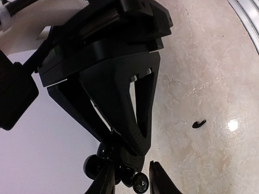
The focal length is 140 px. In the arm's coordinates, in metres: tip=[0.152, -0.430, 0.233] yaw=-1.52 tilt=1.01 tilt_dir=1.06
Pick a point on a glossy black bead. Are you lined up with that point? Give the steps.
Glossy black bead: at (139, 184)
Going straight down, the gripper lands at: (134, 167)
Offset right in the image ≈ 0.003 m
Offset up in the image ≈ -0.015 m
Image right, in the arm's axes = (cos(yaw), sin(yaw)) = (cos(-1.52), sin(-1.52)) = (0.051, -0.999)
Image up, in the arm's axes = (-sin(yaw), cos(yaw)) = (0.999, 0.051)
Move = offset right × image right + offset up × image up = 0.003 × (0.051, -0.999) + (-0.015) × (0.999, 0.051) = (-0.015, -0.004) m
Target = tip + move = (0.152, -0.430) + (-0.015, -0.004) = (0.137, -0.434) m
Length of the move = √((-0.015)² + (-0.004)²) = 0.016 m
Lined up (within 0.02 m)? 0.016 < 0.02, so yes
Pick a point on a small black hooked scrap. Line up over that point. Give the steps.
Small black hooked scrap: at (198, 124)
Going straight down, the gripper lands at: (134, 167)
Offset right in the image ≈ -0.062 m (measured in the arm's xy plane; from this camera angle, the point appears right of the landing spot)
Offset up in the image ≈ -0.008 m (measured in the arm's xy plane; from this camera angle, the point appears above the landing spot)
Image right, in the arm's axes = (cos(yaw), sin(yaw)) = (cos(-1.52), sin(-1.52)) = (0.051, -0.999)
Image up, in the arm's axes = (-sin(yaw), cos(yaw)) = (0.999, 0.051)
Move = offset right × image right + offset up × image up = -0.062 × (0.051, -0.999) + (-0.008) × (0.999, 0.051) = (-0.011, 0.062) m
Target = tip + move = (0.152, -0.430) + (-0.011, 0.062) = (0.141, -0.368) m
Length of the move = √((-0.011)² + 0.062²) = 0.063 m
Lined up already (within 0.02 m)? 0.063 ≥ 0.02, so no
